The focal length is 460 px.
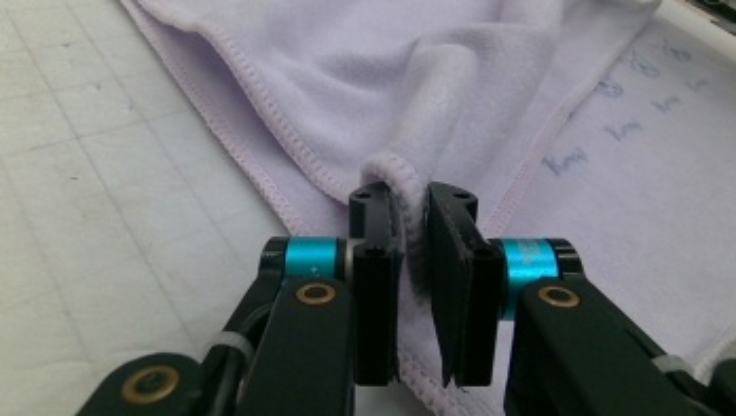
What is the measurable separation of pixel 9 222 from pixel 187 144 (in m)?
0.05

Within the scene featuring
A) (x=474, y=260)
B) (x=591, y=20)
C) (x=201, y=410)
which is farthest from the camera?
(x=591, y=20)

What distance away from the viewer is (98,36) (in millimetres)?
168

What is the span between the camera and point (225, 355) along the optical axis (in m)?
0.06

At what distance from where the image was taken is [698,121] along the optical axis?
0.25 meters

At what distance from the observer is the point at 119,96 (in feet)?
0.50

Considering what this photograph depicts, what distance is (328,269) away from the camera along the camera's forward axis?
3.18 inches

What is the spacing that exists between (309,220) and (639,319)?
11.0 centimetres

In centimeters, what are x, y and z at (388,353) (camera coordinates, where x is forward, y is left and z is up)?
(8.0, -0.3, -2.5)

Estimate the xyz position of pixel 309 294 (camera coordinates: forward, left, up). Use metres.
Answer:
(0.071, 0.009, -0.013)

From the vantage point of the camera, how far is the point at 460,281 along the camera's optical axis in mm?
77

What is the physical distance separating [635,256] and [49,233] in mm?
188

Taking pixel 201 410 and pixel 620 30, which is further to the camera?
pixel 620 30

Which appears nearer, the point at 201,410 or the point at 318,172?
the point at 201,410

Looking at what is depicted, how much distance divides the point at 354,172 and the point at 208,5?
10.7 centimetres

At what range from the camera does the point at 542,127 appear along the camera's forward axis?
0.20 meters

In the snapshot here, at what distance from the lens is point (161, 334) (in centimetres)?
10.7

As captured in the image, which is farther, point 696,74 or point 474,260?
point 696,74

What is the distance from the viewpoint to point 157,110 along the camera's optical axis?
0.501 ft

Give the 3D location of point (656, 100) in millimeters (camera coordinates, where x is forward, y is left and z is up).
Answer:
(256, -162, 61)

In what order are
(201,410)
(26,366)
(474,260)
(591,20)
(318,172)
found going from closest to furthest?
(201,410) < (474,260) < (26,366) < (318,172) < (591,20)

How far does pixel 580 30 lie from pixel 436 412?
262 millimetres

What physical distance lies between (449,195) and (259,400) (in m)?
0.06
